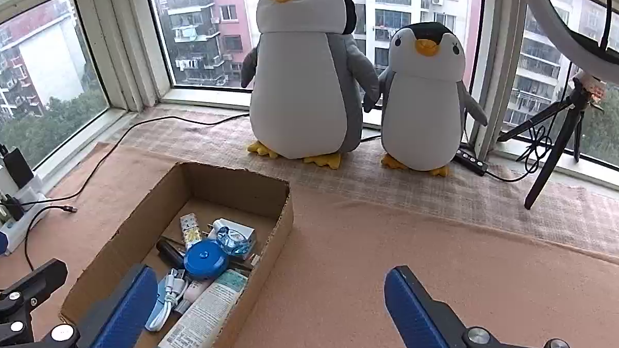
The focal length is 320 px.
- If the power strip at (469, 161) started tipping sideways toward the round blue tape measure, which side of the power strip, left or right as the camera sees it, would need a brace?
= left
- With pixel rows counted downward from the top edge, which has the larger row number, the round blue tape measure or the power strip?
= the round blue tape measure
- If a tool sweeps the power strip leftward in the camera image, does the power strip get closer to the round blue tape measure?
= yes
